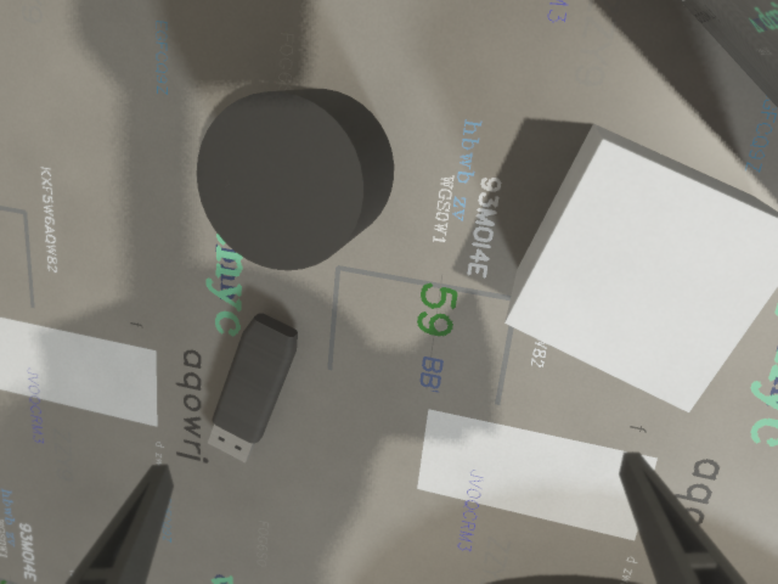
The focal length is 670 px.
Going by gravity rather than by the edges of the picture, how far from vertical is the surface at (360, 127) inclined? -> Roughly 0°.
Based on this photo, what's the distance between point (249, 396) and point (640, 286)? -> Roughly 0.123 m.
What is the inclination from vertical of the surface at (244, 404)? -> Roughly 90°.
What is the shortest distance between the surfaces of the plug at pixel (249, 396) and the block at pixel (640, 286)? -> Roughly 0.068 m.
